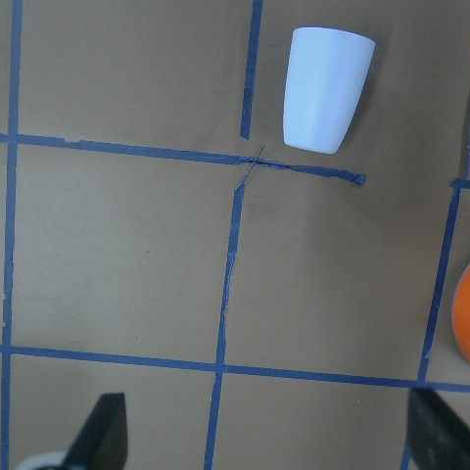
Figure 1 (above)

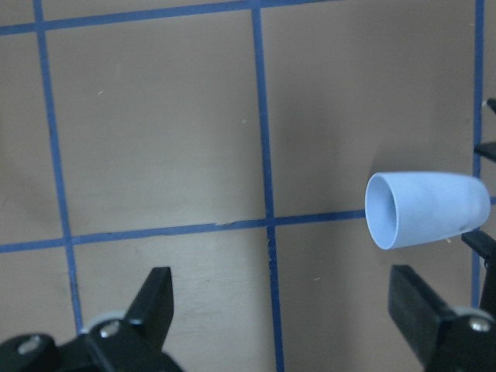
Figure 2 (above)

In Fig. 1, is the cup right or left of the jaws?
right
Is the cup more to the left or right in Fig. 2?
right
